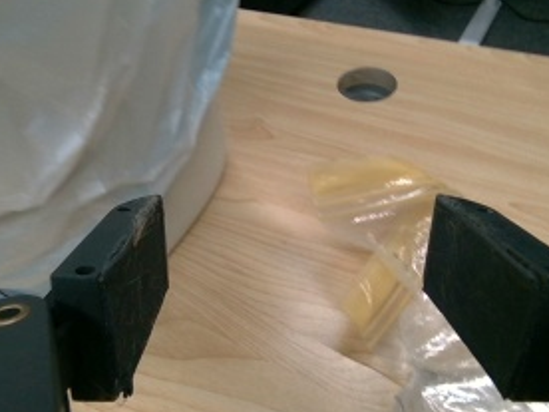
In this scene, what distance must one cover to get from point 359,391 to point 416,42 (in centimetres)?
32.0

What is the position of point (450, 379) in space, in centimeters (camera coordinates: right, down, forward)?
(8.5, 8.4, 21.1)

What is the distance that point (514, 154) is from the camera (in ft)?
1.002

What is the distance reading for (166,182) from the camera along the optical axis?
0.213 m

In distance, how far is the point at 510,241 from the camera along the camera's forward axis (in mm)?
79

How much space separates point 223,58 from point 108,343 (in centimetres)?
18.4

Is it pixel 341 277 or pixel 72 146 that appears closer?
pixel 72 146

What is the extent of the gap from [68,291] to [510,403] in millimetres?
211

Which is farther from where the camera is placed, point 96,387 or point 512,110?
point 512,110

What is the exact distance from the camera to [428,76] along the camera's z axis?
0.369 meters

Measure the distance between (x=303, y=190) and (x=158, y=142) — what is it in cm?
13.2

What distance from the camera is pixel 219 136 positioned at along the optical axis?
29.9 cm

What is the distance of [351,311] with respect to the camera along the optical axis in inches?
8.58

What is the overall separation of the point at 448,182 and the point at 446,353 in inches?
4.80

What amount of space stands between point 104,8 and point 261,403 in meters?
0.187

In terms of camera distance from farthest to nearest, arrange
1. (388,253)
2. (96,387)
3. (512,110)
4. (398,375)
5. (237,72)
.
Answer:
(237,72)
(512,110)
(388,253)
(398,375)
(96,387)

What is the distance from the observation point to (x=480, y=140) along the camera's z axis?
1.039 feet

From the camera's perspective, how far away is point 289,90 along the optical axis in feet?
1.238

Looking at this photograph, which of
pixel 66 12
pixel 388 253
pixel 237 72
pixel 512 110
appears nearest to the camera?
pixel 66 12

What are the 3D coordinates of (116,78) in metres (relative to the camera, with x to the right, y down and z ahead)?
(-0.057, -0.046, 0.155)

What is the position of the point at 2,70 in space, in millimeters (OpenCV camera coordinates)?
(-80, -40, 125)

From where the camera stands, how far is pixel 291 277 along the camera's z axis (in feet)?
0.854

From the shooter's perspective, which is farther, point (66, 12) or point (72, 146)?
point (72, 146)
